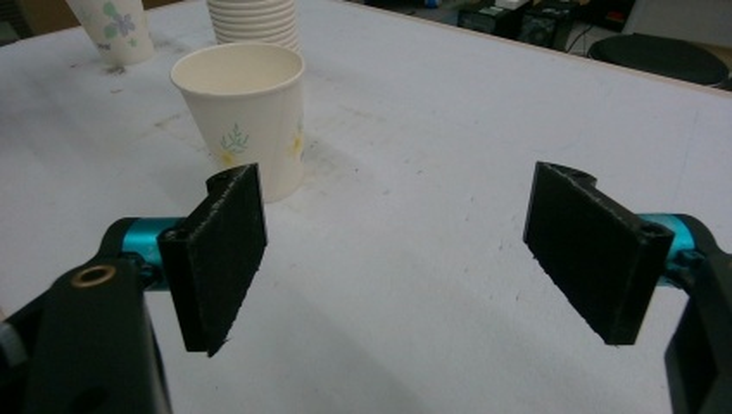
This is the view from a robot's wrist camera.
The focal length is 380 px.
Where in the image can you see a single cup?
246,112

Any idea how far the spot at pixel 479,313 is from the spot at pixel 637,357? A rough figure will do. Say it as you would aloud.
seven centimetres

